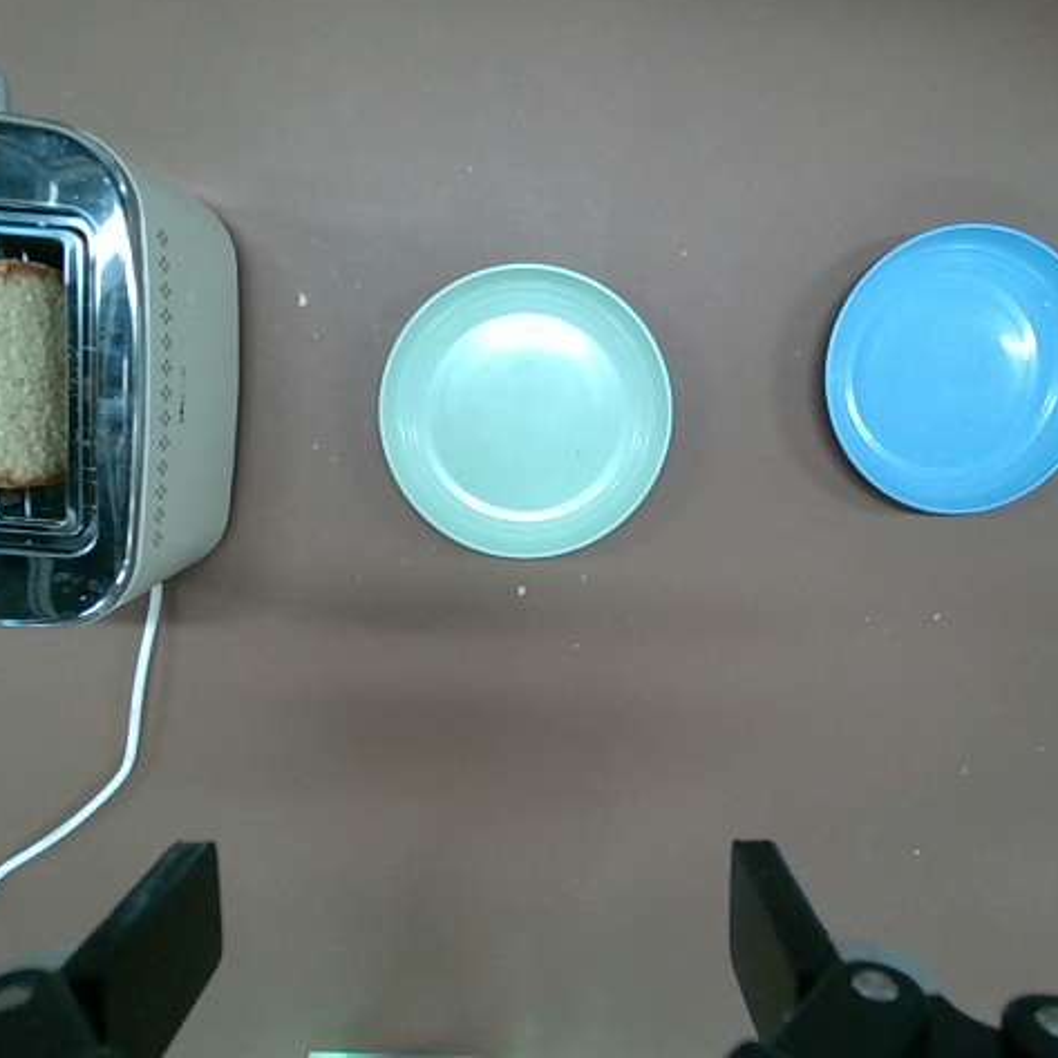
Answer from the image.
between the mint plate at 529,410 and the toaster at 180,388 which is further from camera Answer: The mint plate is farther.
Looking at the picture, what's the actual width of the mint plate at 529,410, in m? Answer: 0.200 m wide.
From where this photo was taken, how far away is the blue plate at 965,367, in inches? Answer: The camera is 24.1 in from the blue plate at 965,367.
